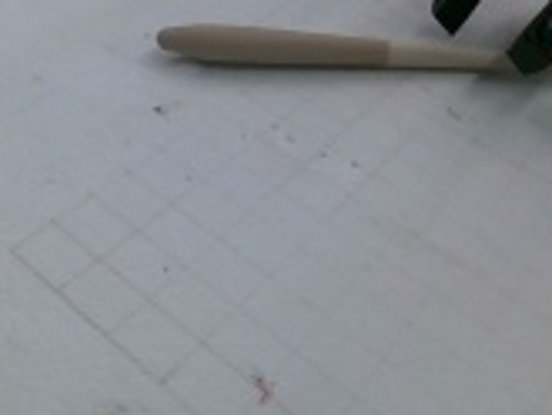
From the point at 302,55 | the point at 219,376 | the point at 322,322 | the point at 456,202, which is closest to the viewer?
the point at 219,376

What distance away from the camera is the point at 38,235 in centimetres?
25.1

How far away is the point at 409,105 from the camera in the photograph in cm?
36.1

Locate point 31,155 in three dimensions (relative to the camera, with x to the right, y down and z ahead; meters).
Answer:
(-0.096, -0.020, 0.277)

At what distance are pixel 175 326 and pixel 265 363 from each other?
0.03 m

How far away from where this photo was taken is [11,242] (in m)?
0.25

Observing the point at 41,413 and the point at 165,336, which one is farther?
the point at 165,336

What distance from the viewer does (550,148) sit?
0.36 metres

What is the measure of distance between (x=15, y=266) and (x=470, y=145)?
0.700ft

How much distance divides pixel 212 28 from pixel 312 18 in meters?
0.08

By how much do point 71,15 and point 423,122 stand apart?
181mm

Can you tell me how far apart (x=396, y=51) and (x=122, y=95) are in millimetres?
146

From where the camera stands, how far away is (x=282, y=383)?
235 millimetres

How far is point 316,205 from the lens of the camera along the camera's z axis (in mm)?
294

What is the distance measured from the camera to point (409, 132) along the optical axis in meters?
0.34

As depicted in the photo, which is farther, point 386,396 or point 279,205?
point 279,205

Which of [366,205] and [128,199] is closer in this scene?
[128,199]

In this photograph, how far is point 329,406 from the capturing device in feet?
0.76

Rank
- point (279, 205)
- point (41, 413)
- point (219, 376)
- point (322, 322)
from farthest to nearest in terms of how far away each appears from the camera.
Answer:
point (279, 205), point (322, 322), point (219, 376), point (41, 413)

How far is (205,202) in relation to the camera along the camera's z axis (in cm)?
28.2

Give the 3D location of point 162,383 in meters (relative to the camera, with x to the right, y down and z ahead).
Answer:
(-0.035, 0.053, 0.224)

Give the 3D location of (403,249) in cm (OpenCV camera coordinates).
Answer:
(4.8, 1.5, 28.9)

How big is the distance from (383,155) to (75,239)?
14.3 cm
